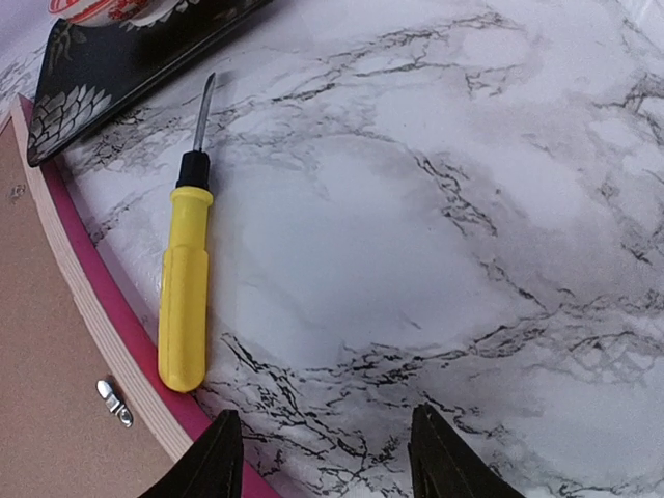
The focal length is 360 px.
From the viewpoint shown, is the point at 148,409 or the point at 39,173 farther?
the point at 39,173

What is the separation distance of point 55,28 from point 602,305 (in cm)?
42.5

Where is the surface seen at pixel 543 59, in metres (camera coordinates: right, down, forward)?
(0.103, -0.087, 0.130)

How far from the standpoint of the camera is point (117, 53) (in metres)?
0.195

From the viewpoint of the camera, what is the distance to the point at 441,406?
0.111 meters

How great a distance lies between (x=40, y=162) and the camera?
0.163m

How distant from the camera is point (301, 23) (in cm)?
16.8

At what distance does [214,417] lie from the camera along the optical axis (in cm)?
13.0

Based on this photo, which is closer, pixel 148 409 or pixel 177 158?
pixel 148 409

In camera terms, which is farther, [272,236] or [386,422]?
[272,236]

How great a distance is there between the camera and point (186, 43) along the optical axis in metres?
0.169

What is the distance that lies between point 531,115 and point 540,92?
14 mm

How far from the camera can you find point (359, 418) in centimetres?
11.7

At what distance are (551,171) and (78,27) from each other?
362mm

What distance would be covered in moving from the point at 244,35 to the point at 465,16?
0.395 feet

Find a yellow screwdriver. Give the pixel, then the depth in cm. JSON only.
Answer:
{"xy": [184, 291], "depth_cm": 12.8}

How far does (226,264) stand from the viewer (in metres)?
0.144

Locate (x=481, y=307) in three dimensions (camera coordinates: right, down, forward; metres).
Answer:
(0.055, 0.021, 0.116)
